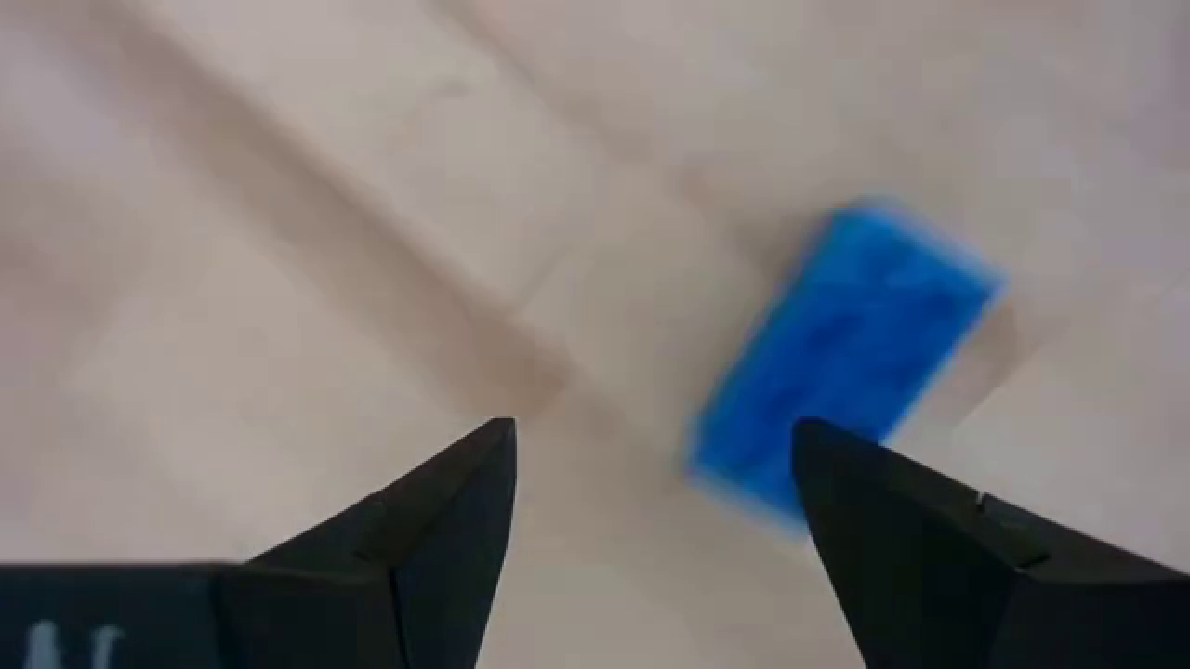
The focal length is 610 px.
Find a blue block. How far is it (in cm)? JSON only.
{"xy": [846, 363], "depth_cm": 11.7}
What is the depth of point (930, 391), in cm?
13.5
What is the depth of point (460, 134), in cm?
13.2
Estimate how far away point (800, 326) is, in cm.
11.8
